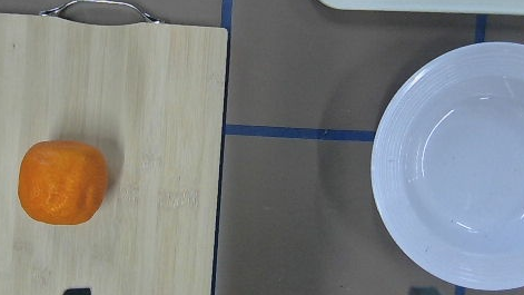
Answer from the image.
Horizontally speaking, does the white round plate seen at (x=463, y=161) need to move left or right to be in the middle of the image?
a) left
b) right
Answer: a
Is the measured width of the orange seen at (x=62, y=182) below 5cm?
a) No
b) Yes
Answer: a
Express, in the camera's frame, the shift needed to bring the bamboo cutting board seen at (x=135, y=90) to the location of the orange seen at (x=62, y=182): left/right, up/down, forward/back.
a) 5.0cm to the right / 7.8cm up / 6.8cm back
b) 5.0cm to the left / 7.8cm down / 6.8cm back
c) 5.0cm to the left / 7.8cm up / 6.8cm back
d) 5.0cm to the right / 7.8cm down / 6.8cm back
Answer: b
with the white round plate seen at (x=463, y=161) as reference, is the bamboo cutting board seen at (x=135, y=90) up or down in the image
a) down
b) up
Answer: b
